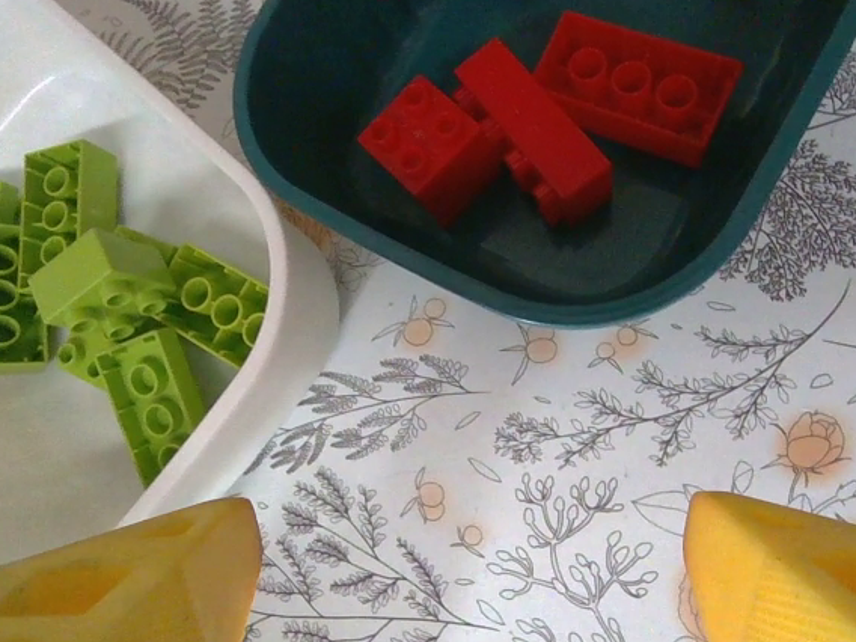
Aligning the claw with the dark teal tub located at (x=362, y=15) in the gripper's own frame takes 38 mm left and 76 mm up.
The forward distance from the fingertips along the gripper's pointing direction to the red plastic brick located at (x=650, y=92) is 139 mm.
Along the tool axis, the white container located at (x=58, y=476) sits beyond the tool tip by 126 mm.
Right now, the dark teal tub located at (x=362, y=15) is 194 mm from the gripper tips.
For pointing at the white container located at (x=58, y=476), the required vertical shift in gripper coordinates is down.
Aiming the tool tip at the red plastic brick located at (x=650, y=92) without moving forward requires 62 mm right and 52 mm up.
